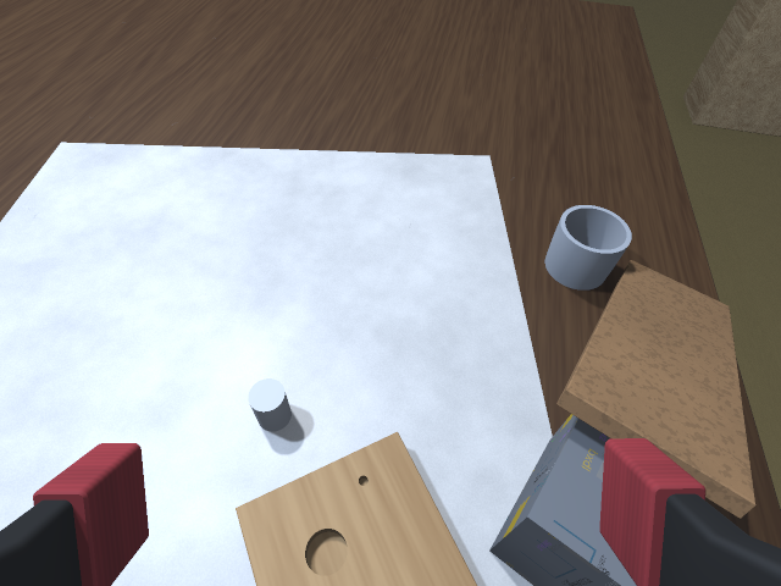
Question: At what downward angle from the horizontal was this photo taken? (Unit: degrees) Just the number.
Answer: 52

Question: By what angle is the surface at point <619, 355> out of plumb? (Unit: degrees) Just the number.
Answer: 66

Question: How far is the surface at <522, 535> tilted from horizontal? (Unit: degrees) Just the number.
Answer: 90

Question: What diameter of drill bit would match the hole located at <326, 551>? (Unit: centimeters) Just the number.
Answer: 2

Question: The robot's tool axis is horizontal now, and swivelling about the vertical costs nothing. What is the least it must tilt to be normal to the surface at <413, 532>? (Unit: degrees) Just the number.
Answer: 90

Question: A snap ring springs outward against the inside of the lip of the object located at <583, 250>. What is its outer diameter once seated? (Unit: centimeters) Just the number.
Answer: 4

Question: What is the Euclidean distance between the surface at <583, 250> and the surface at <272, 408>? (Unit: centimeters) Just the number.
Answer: 20

